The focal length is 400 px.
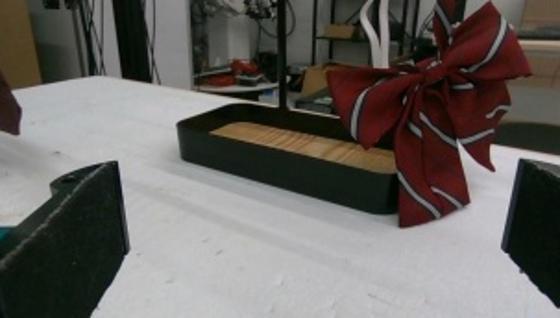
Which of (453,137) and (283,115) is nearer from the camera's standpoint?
(453,137)

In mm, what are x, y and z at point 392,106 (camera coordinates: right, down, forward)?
(71, -33, 255)

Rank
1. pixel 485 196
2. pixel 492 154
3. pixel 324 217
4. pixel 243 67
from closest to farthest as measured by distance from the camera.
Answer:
pixel 324 217
pixel 485 196
pixel 492 154
pixel 243 67

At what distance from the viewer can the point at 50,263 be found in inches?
2.54

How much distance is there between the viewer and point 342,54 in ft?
10.55

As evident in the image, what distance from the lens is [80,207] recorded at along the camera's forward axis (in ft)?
0.24

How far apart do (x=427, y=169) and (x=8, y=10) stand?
2.04m

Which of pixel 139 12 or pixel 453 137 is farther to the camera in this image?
pixel 139 12

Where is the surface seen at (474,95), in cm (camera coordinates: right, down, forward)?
(12.7, -4.2, 26.4)

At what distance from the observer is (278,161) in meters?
0.29

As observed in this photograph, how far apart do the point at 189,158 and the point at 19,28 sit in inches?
74.11

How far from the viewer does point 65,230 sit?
0.07 metres

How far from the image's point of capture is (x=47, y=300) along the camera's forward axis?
6.3 cm

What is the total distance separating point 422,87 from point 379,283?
0.13 m

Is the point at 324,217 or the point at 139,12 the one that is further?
the point at 139,12

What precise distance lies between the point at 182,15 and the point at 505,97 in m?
2.42

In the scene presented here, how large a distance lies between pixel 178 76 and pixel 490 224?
244.8cm

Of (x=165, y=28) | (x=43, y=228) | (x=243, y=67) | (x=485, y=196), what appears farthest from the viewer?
(x=243, y=67)

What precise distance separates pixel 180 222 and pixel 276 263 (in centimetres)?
7.3

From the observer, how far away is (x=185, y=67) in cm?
254.8

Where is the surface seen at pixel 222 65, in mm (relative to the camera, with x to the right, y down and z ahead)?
(-448, -729, 3129)

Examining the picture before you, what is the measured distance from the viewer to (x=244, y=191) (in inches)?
11.52

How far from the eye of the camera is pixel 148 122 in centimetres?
44.6
